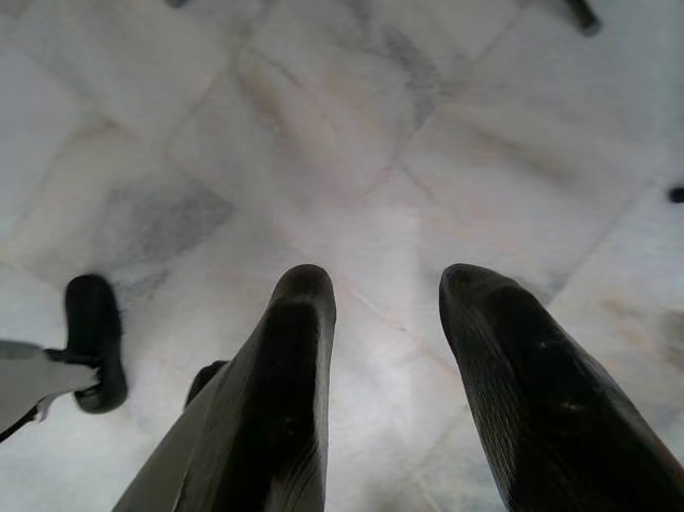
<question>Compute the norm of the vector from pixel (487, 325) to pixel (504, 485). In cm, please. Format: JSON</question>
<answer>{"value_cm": 2.8}</answer>
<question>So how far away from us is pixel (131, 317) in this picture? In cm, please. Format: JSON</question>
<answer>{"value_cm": 64.0}</answer>
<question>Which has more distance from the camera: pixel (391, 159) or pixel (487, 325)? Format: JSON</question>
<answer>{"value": "pixel (391, 159)"}</answer>
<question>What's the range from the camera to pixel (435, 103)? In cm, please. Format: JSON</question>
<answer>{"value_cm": 65.0}</answer>
